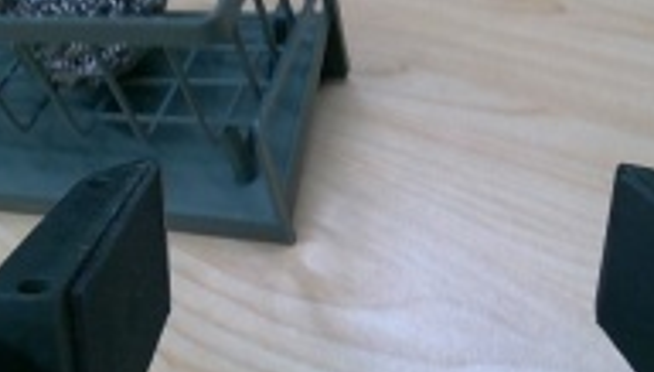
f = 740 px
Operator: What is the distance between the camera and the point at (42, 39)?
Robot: It's roughly 22 centimetres from the lens.
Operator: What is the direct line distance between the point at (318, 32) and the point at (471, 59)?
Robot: They're about 7 centimetres apart.
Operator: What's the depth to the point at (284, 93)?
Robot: I'd estimate 29 centimetres.
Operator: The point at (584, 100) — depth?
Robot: 30 centimetres.
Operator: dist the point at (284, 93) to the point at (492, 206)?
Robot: 9 centimetres
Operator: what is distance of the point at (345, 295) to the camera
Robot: Its depth is about 26 centimetres.
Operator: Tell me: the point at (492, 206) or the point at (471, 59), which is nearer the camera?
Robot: The point at (492, 206) is closer.
